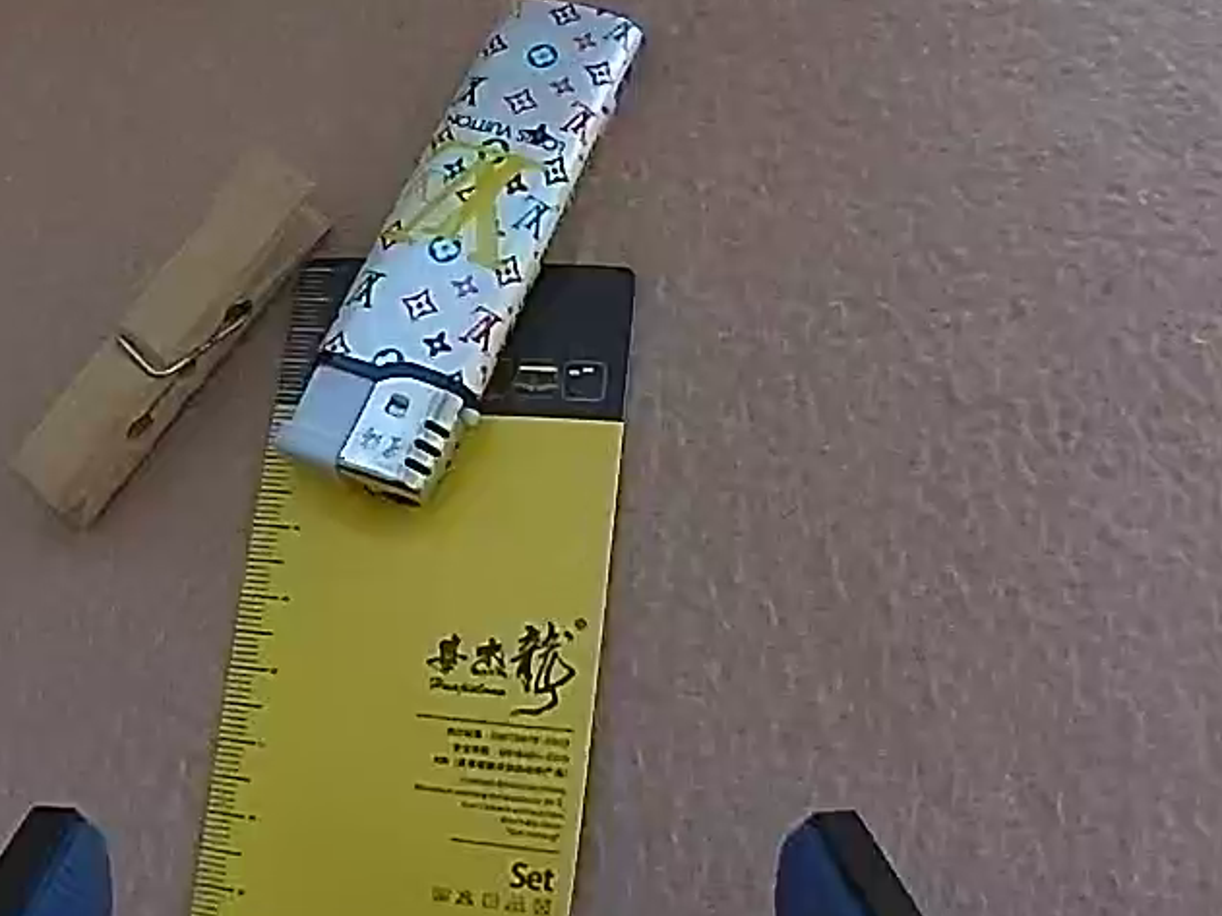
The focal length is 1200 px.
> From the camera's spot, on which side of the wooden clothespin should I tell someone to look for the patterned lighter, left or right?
Right.
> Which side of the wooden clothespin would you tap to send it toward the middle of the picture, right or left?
Left.
